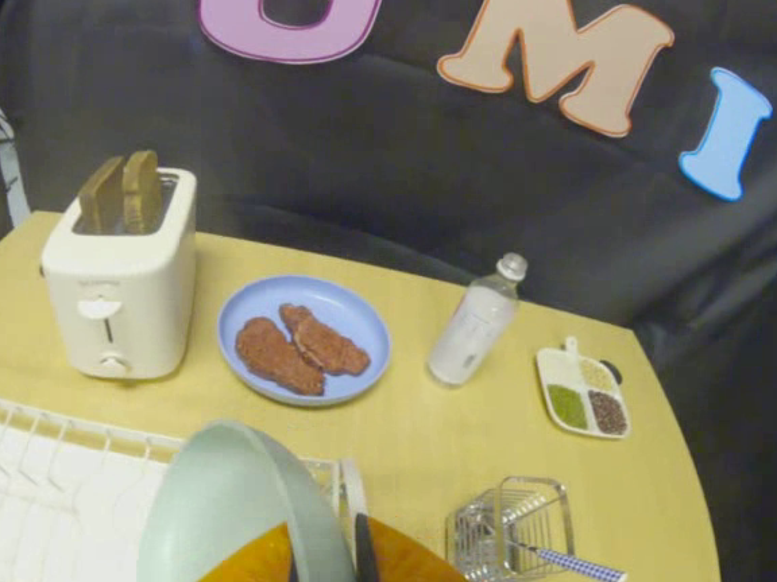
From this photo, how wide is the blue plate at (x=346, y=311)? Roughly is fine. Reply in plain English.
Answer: That'd be about 204 mm.
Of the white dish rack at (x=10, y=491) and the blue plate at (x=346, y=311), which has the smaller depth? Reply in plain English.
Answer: That's the white dish rack.
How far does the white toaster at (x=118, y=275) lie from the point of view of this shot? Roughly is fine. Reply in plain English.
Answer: It's about 327 mm away.
